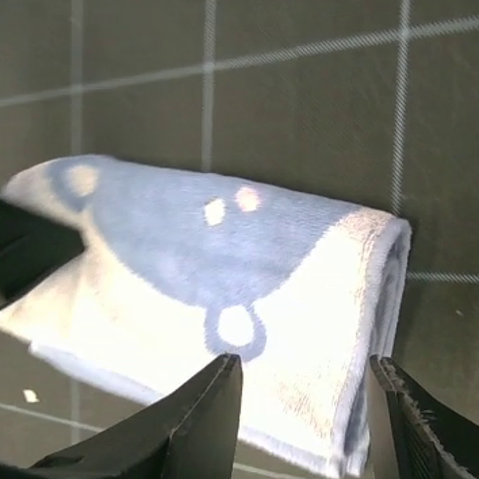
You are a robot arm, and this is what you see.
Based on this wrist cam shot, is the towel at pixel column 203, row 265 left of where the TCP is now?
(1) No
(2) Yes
(2)
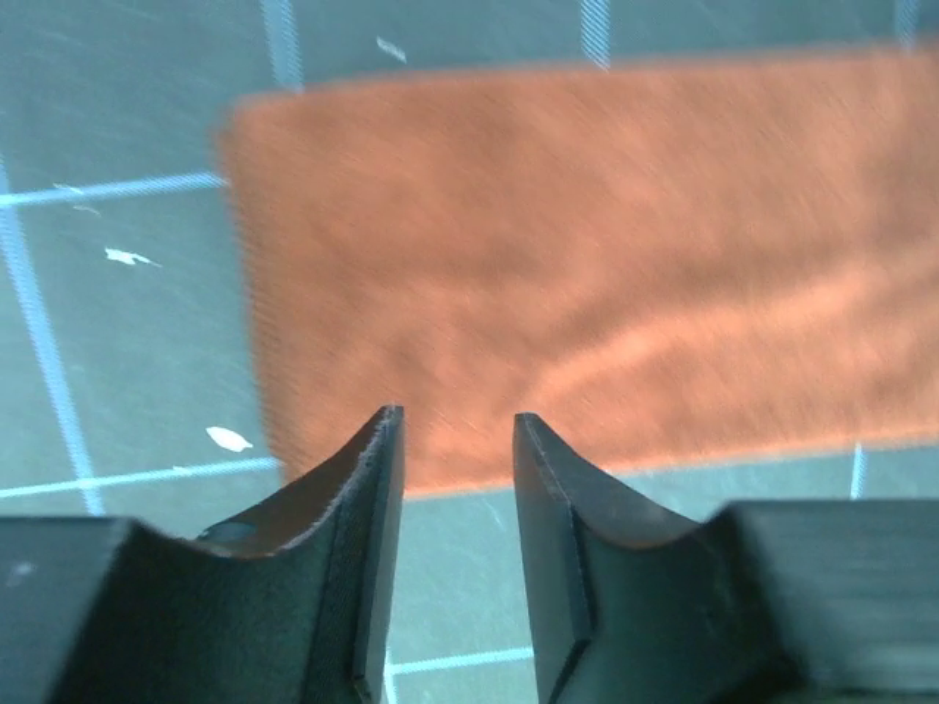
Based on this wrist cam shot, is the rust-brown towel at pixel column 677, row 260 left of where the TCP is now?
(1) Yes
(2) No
(2)
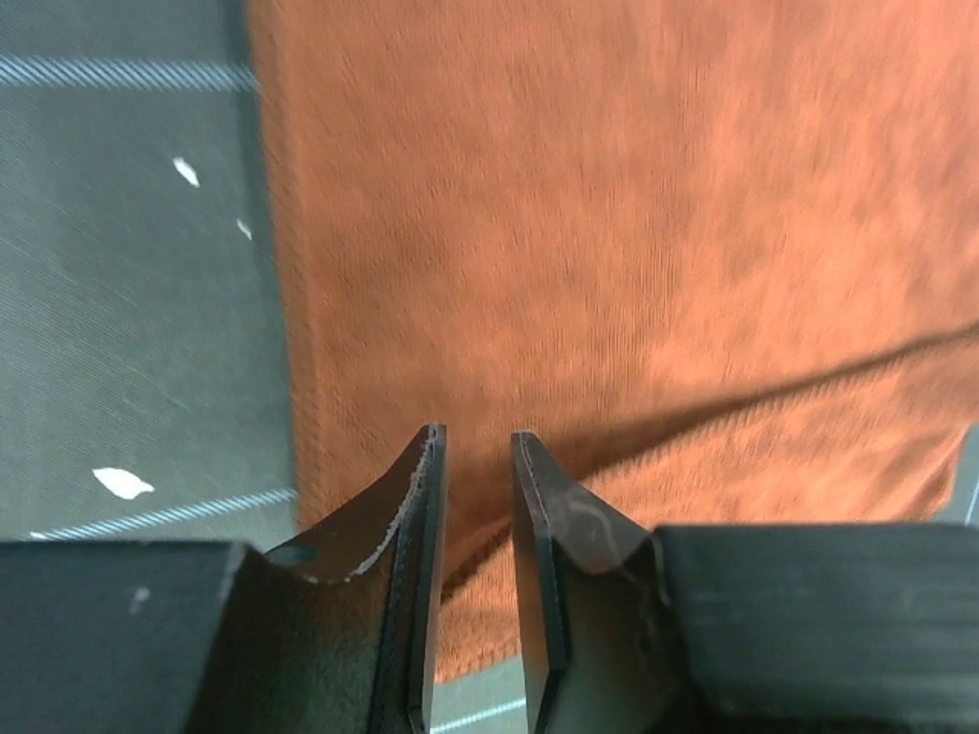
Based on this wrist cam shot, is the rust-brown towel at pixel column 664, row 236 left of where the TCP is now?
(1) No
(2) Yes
(1)
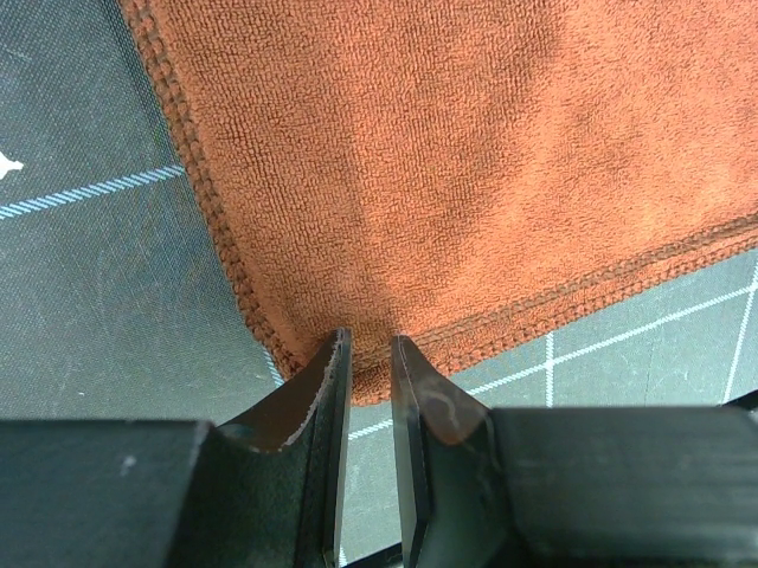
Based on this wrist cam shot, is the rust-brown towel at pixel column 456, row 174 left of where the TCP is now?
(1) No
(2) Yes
(1)
